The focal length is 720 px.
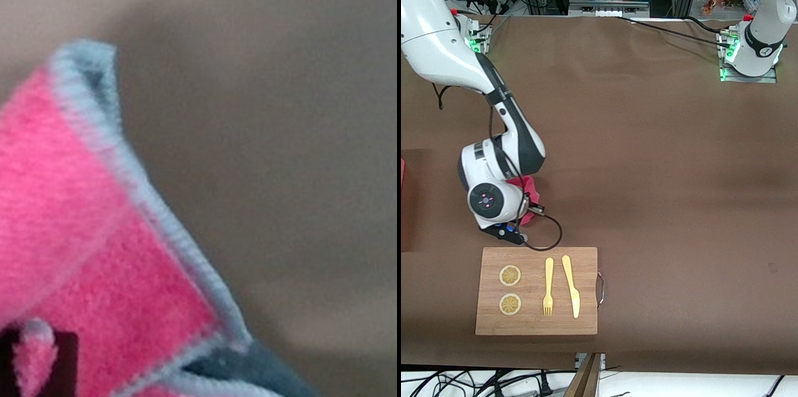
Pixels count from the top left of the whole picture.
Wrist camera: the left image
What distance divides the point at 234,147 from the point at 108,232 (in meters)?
0.047

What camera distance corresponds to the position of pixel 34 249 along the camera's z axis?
0.135 metres

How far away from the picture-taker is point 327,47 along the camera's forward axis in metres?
0.170

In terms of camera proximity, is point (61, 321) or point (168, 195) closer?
point (61, 321)

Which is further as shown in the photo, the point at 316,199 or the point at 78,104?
the point at 316,199

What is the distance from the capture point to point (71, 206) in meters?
0.134

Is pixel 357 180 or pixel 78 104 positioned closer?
pixel 78 104

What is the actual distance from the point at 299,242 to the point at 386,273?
0.091 feet

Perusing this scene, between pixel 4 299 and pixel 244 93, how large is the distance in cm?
7.3

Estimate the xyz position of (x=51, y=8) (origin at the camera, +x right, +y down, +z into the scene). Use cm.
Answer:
(-3.2, -4.1, 15.1)

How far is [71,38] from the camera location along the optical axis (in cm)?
15.5

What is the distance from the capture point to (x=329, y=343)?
0.697 ft

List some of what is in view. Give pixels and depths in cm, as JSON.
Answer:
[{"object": "crimson-pink cloth", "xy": [51, 225], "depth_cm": 13.5}]

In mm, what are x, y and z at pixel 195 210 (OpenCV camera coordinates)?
(-1, 3, 183)

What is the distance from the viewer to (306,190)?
187mm

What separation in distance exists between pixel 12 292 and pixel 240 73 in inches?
2.84

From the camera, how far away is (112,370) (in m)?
0.159

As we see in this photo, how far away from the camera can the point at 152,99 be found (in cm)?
16.6
